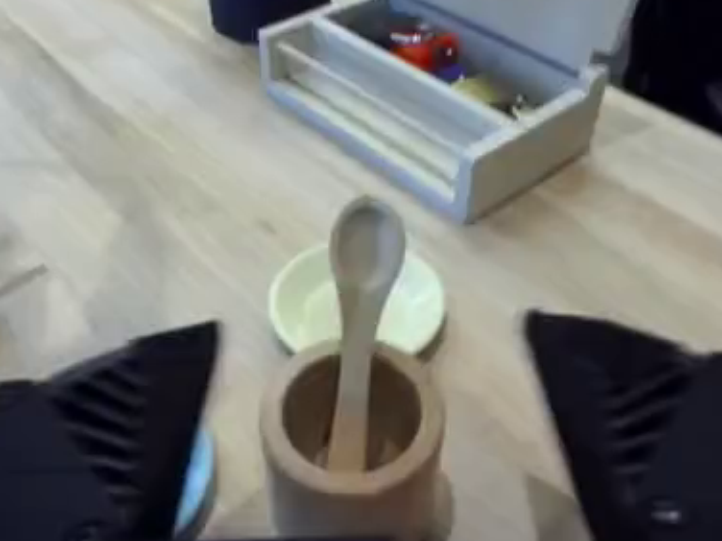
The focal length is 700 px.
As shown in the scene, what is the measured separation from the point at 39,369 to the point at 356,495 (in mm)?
175

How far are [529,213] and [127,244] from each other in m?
0.213

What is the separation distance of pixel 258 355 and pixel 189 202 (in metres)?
0.119

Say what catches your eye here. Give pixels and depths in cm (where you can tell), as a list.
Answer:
- container (352, 505): 19.9 cm
- open grey box (456, 87)
- pale yellow plate (306, 302): 32.7 cm

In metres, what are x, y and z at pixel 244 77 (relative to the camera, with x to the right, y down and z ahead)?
(-0.081, -0.134, 0.487)

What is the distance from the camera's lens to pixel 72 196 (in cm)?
39.0

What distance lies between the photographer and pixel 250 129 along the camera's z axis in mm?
441

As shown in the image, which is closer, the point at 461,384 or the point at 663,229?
the point at 461,384

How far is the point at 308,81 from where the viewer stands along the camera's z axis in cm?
45.7

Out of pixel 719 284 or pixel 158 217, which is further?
pixel 158 217

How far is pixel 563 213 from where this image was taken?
1.246ft

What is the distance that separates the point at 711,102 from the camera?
89.3 cm

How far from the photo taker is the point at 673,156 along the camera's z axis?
419 millimetres

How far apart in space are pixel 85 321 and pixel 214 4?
292 millimetres

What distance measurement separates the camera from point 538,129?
369mm

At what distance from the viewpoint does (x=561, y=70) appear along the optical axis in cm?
40.7

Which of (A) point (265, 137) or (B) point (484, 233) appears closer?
(B) point (484, 233)

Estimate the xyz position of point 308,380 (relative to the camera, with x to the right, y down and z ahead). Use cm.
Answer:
(-1.7, 3.6, 22.8)
